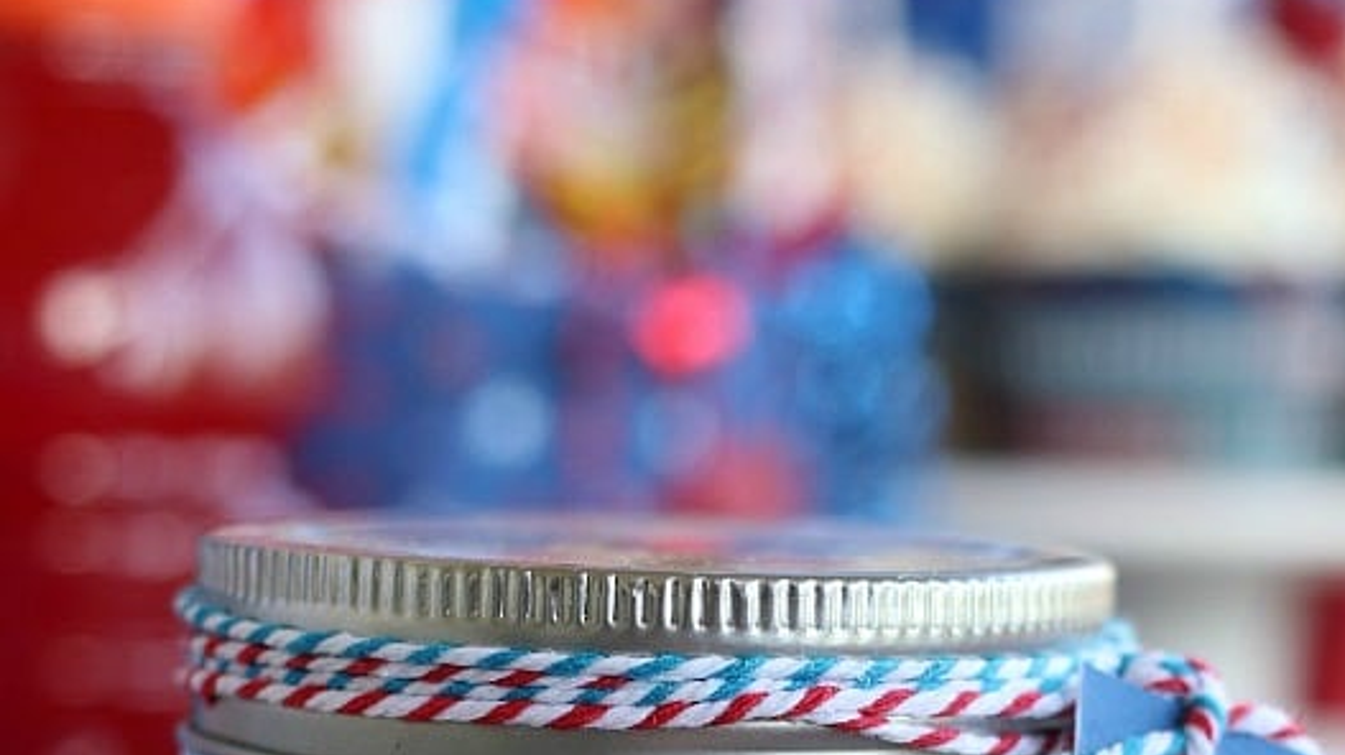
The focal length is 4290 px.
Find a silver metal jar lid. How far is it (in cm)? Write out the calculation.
Position in the image: (631, 621)
Endpoints: (195, 705), (1106, 613)
Apparent size = sqrt((1106 - 195)^2 + (705 - 613)^2) = 916 px
Actual size ≈ 7.0 cm
Distance = focal length * actual size / apparent size = 4290 * 7.0 / 916 = 32.8 cm
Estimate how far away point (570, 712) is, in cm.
32.1
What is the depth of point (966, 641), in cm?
33.1
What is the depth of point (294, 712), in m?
0.334
